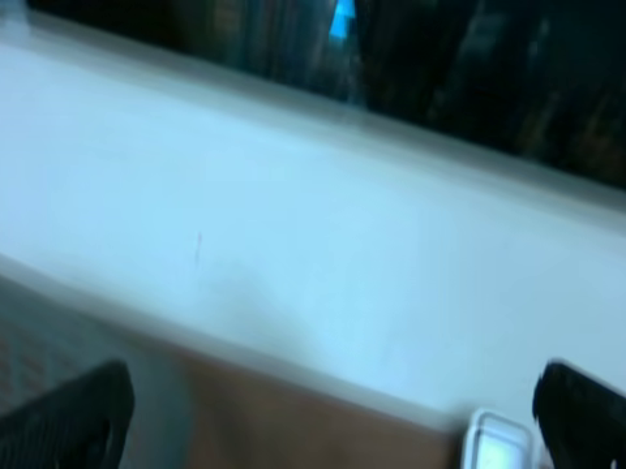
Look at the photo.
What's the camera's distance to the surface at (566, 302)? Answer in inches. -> 18.4
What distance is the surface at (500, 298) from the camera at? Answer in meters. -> 0.486
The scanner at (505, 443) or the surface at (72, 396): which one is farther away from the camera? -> scanner at (505, 443)
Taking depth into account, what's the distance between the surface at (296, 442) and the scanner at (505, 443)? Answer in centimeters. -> 25.6
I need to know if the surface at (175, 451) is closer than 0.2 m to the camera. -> No.
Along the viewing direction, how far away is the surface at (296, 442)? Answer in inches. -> 21.3
